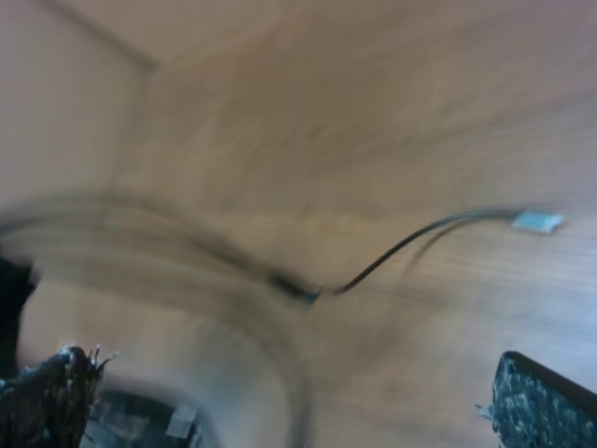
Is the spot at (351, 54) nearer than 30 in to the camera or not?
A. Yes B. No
A
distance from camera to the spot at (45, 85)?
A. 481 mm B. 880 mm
B
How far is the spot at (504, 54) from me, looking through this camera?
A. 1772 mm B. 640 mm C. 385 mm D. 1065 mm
C
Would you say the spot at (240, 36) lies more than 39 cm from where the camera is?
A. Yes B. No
A
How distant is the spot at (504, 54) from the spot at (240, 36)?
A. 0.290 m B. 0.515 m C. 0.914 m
B
